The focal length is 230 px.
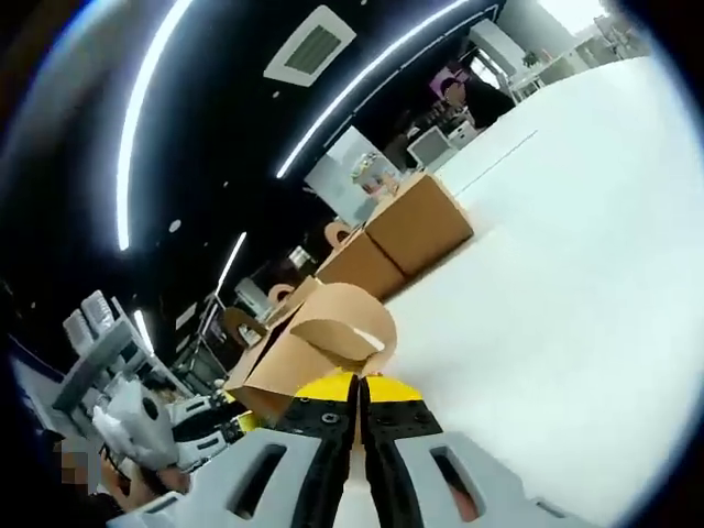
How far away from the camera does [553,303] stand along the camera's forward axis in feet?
0.299

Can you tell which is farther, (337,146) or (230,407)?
(337,146)

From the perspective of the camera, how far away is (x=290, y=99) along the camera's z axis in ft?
7.421

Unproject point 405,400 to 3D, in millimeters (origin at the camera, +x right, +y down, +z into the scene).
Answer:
(19, 54, 81)

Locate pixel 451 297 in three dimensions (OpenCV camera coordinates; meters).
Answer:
(0.078, 0.026, 0.181)

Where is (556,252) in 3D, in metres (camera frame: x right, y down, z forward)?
(0.130, -0.009, 0.111)

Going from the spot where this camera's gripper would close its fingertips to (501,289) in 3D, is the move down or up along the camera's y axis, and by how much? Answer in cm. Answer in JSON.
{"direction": "up", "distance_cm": 3.9}

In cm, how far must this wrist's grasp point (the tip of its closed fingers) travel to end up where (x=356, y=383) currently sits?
2.6

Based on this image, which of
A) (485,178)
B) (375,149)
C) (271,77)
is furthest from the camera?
(375,149)

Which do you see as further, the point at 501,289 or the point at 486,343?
the point at 501,289

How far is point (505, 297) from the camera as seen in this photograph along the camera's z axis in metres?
0.129

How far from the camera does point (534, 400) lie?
2.54 inches

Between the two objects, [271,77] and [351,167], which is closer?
[271,77]

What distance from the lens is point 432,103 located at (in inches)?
154.00

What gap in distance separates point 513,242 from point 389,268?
0.482 feet

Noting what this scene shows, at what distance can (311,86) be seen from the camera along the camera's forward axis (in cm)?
228.6

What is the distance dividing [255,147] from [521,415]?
3.431m

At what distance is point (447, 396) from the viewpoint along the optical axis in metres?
0.108

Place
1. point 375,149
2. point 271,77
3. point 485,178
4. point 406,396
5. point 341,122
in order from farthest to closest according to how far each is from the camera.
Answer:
point 341,122
point 375,149
point 271,77
point 485,178
point 406,396

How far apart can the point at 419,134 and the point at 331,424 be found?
2795 mm

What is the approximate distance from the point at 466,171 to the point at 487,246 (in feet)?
1.206

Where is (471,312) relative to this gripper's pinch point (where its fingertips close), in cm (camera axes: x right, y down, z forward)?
(6.9, -2.2, 2.0)

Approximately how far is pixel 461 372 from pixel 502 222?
0.156 m

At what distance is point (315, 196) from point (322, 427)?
5.455m

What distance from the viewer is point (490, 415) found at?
78 mm

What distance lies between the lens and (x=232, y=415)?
194 millimetres

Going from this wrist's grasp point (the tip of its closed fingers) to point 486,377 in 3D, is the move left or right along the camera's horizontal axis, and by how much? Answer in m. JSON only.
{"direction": "right", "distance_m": 0.056}
